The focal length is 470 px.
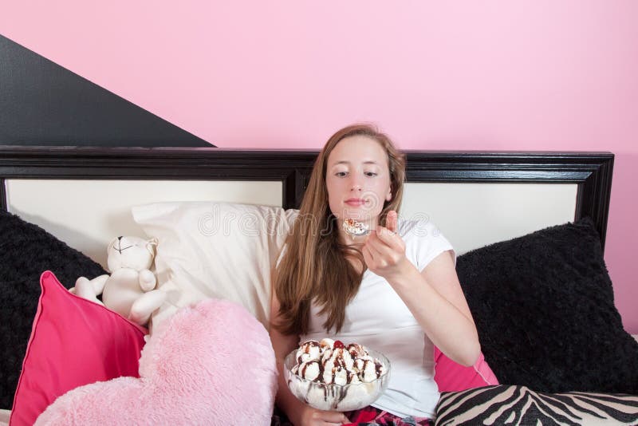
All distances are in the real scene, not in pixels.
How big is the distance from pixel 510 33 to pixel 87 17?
4.87 ft

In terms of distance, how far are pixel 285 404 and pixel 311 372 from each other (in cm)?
37

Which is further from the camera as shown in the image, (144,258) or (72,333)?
(144,258)

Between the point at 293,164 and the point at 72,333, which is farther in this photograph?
the point at 293,164

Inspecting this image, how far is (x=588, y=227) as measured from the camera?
5.34 ft

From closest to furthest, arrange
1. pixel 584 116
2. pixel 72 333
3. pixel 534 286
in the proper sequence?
pixel 72 333
pixel 534 286
pixel 584 116

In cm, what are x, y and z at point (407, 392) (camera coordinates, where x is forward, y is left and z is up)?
(124, -23, -47)

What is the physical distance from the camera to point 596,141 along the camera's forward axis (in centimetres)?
175

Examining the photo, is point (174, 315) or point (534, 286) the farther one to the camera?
point (534, 286)

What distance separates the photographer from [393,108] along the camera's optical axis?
173cm

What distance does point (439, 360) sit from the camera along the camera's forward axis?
1.43 meters

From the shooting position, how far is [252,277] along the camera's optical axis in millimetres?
1472

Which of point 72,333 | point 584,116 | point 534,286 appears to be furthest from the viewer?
point 584,116

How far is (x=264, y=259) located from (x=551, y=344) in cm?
89

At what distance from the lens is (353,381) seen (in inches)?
36.9

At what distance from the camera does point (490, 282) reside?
5.01 feet

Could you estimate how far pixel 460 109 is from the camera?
173cm

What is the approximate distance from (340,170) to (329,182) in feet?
0.18

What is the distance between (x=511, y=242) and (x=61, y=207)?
1572 mm

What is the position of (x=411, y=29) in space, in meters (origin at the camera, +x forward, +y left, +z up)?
(1.68, -0.33, 0.65)

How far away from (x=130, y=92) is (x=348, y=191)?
0.94 m

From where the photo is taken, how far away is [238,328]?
1.15 metres

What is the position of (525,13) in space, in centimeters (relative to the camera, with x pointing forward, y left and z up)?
(166, -72, 70)
